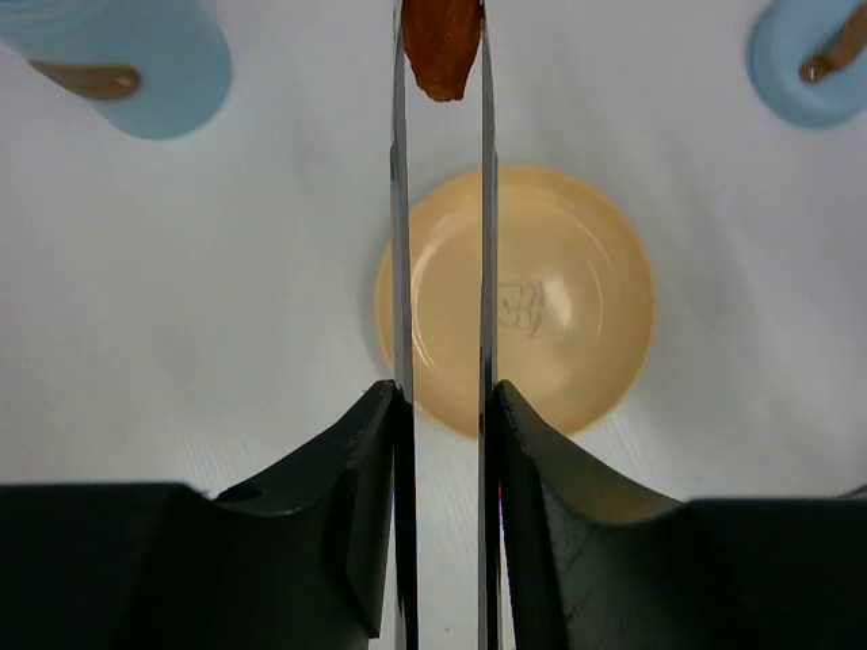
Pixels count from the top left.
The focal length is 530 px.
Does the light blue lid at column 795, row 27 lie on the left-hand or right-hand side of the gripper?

right

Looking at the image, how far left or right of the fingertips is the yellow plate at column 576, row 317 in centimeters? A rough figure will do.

10 cm to the right

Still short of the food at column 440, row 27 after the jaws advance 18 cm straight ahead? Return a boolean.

false

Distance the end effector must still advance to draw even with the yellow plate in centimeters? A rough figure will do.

18 cm

